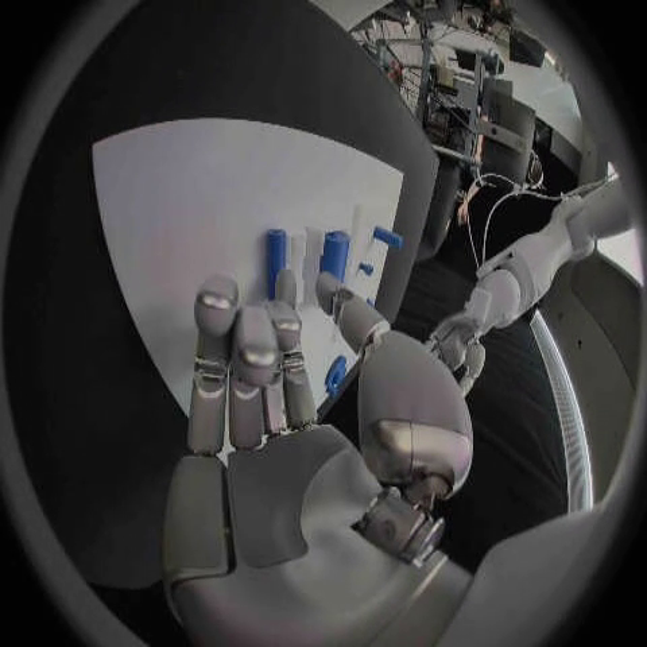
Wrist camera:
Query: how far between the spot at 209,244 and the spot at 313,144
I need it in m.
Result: Around 0.098 m.
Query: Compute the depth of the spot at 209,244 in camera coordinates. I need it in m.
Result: Around 0.094 m.
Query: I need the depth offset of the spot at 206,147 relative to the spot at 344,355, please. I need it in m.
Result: Around -0.295 m.
